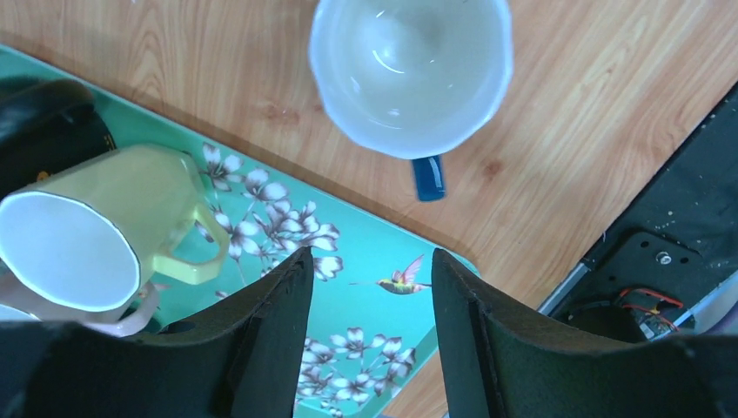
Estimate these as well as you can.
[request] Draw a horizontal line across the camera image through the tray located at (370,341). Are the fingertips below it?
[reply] No.
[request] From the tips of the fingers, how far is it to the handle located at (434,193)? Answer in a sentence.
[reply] Right now, the handle located at (434,193) is 6.4 cm from the gripper tips.
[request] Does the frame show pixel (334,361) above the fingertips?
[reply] No.
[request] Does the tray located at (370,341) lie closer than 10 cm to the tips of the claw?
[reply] no
